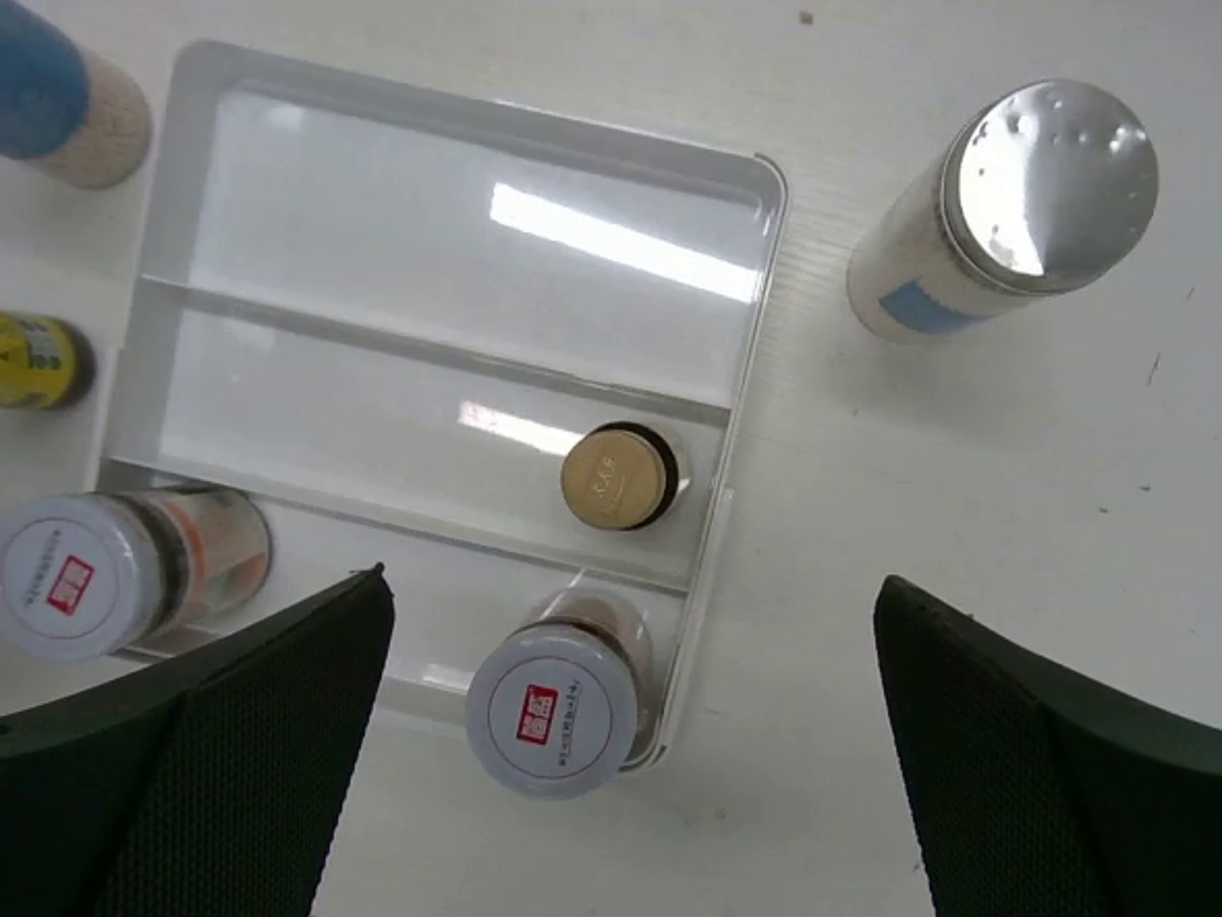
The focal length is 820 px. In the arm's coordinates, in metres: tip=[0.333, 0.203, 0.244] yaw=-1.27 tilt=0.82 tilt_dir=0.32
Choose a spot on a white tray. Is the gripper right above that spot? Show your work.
White tray: at (403, 287)
Going straight down, the gripper lands at: (662, 503)
Offset right in the picture: about -0.121 m
Offset up in the picture: about 0.099 m
Picture right, in the arm's axes = (cos(yaw), sin(yaw)) = (cos(-1.27), sin(-1.27)) = (0.296, -0.955)
Picture up, in the arm's axes = (-sin(yaw), cos(yaw)) = (0.955, 0.296)
Move = offset right * picture right + offset up * picture up = -0.121 * (0.296, -0.955) + 0.099 * (0.955, 0.296) = (0.059, 0.145) m
Target = tip + move = (0.333, 0.203) + (0.059, 0.145) = (0.392, 0.348) m
Distance to move = sqrt(0.059^2 + 0.145^2) = 0.157 m
Lined up (within 0.02 m)? 0.157 >= 0.02, so no
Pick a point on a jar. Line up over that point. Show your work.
Jar: at (104, 571)
Going straight down, the gripper lands at: (662, 503)
Offset right in the picture: about -0.199 m
Offset up in the picture: about -0.020 m
Picture right, in the arm's axes = (cos(yaw), sin(yaw)) = (cos(-1.27), sin(-1.27)) = (0.296, -0.955)
Picture up, in the arm's axes = (-sin(yaw), cos(yaw)) = (0.955, 0.296)
Move = offset right * picture right + offset up * picture up = -0.199 * (0.296, -0.955) + (-0.020) * (0.955, 0.296) = (-0.078, 0.184) m
Target = tip + move = (0.333, 0.203) + (-0.078, 0.184) = (0.255, 0.387) m
Distance to move = sqrt((-0.078)^2 + 0.184^2) = 0.200 m
Lined up before moving (within 0.02 m)? 0.200 >= 0.02, so no
